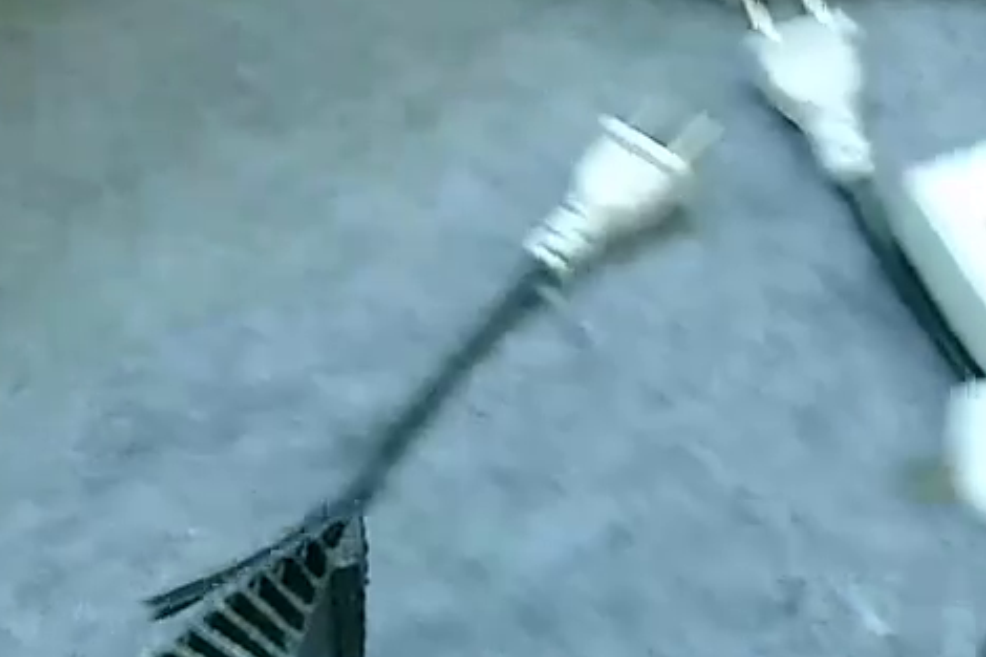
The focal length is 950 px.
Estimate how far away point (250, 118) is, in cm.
27.9
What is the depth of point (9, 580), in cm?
23.6
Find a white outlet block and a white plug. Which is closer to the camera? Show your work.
White outlet block: at (984, 221), depth ≈ 18.2 cm
White plug: at (630, 179), depth ≈ 21.9 cm
Comparison: 18.2 < 21.9
Closer to the camera: white outlet block
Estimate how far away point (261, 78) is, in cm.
28.5
